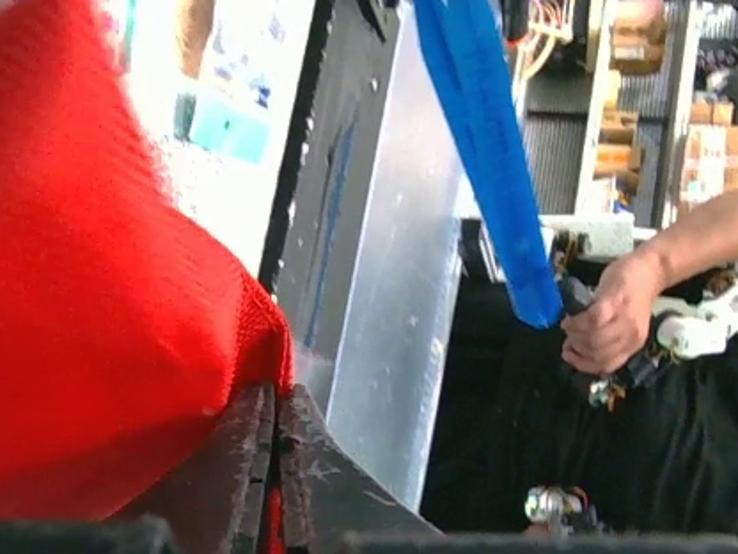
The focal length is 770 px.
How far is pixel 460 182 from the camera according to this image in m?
0.904

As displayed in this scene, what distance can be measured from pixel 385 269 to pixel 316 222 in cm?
16.6

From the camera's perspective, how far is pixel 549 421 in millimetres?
969

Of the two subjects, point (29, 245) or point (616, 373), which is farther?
point (616, 373)

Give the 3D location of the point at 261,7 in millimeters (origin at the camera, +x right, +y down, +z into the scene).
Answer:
(-49, -119, 340)

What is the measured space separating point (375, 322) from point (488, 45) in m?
0.434

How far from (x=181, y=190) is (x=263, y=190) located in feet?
0.256

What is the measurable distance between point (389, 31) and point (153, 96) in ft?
0.987

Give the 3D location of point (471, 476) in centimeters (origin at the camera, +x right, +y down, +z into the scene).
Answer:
(12.8, 25.6, 98.8)

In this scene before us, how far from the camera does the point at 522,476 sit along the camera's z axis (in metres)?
0.967

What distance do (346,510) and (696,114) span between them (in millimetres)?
4116

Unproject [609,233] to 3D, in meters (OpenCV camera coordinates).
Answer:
(0.353, -0.064, 1.184)

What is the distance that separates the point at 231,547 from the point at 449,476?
960 millimetres

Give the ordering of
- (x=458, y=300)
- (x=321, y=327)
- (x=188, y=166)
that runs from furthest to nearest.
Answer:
(x=458, y=300), (x=321, y=327), (x=188, y=166)

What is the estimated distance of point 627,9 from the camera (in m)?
4.144

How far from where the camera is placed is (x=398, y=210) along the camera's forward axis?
63.0 cm

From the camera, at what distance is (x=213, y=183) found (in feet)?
1.059

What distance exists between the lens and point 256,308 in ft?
0.479

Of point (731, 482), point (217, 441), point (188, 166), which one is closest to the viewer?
point (217, 441)

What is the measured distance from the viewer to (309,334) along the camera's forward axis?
0.453 m

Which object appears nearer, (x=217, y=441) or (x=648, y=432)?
(x=217, y=441)

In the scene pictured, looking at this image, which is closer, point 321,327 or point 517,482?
point 321,327

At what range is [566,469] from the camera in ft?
3.130
